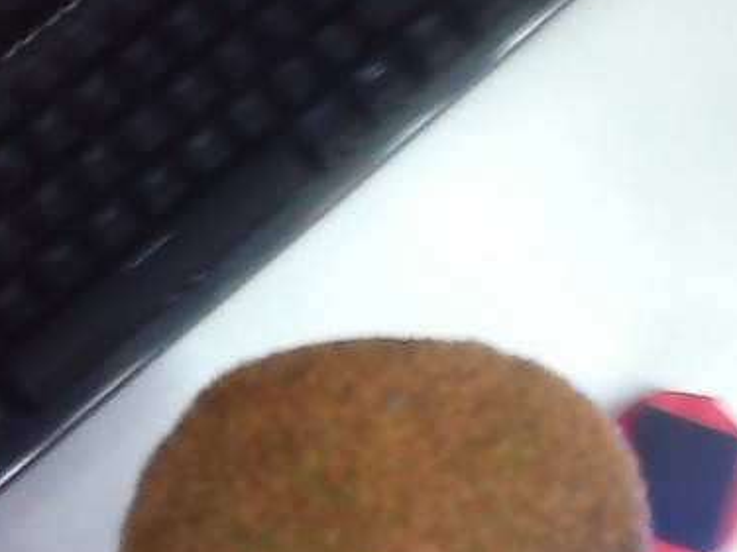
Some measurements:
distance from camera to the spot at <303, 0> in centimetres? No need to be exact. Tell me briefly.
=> Depth: 30 centimetres.
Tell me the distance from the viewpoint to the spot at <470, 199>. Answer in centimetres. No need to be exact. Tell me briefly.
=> Somewhere near 32 centimetres.
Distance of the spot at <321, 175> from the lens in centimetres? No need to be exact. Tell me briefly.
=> Around 30 centimetres.
